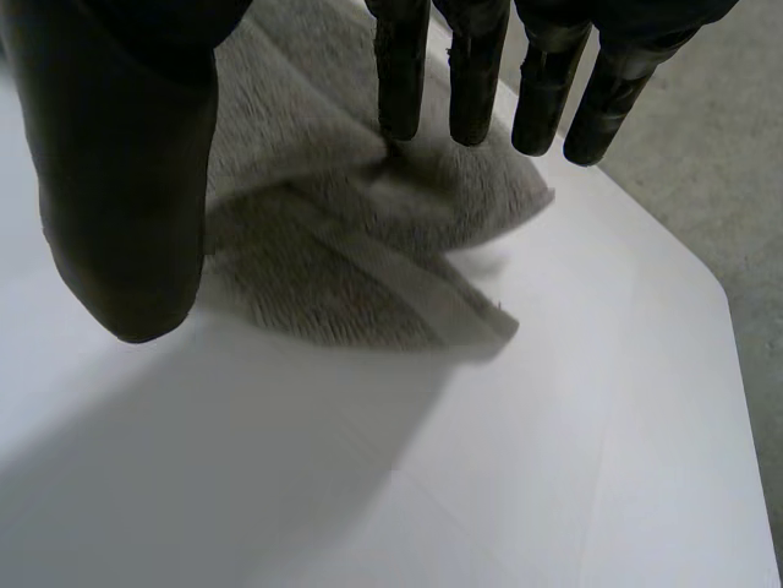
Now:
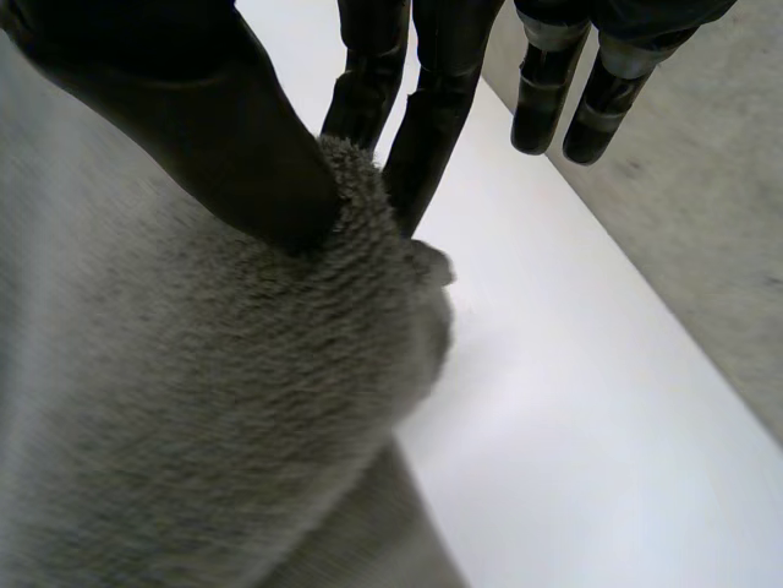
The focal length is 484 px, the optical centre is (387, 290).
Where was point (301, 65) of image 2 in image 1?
out of view
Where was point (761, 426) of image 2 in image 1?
[660, 224]
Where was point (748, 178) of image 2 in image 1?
out of view
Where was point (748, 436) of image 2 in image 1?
[652, 231]
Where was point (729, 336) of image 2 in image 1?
[620, 144]
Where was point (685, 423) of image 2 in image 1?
[600, 220]
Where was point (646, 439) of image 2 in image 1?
[569, 233]
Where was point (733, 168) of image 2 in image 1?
out of view
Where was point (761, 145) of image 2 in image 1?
out of view
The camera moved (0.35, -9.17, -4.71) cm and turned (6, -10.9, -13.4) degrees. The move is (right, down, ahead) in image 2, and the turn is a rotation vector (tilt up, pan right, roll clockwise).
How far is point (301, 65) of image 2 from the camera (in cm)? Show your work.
Match in image 1: out of view, so can't triangulate
Depth ≈ 45.1 cm
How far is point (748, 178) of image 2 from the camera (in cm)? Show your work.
Match in image 1: out of view, so can't triangulate
Depth ≈ 53.1 cm
